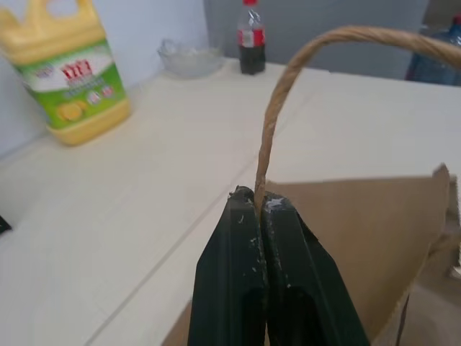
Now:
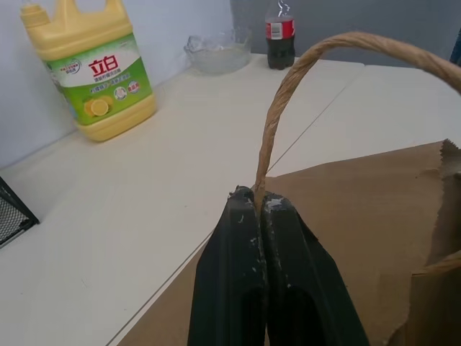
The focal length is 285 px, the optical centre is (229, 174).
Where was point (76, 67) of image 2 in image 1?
[48, 72]
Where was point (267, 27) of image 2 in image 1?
[239, 34]
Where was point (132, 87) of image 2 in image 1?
[106, 92]
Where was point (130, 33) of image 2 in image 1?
[103, 39]
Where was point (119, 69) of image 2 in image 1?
[92, 74]
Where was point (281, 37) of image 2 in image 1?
[252, 44]
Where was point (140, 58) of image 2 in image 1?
[113, 64]
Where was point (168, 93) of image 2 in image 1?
[142, 96]
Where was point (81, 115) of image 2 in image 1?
[54, 120]
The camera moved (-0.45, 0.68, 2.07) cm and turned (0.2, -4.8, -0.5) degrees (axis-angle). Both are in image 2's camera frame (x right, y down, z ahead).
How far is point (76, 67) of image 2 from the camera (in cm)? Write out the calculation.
Same point in image 1: (48, 72)
Lens distortion: small
Corrected for the turn = (48, 72) rotated by (-0.2, 4.8, 0.5) degrees = (81, 76)
Disparity in y = 76 - 67 = 9 px, too small to triangulate
Estimated depth ~ 42.2 cm
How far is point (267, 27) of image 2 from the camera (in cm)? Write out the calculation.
Same point in image 1: (239, 34)
Lens distortion: small
Corrected for the turn = (239, 34) rotated by (-0.2, 4.8, 0.5) degrees = (264, 35)
Disparity in y = 35 - 27 = 8 px, too small to triangulate
Estimated depth ~ 58.2 cm
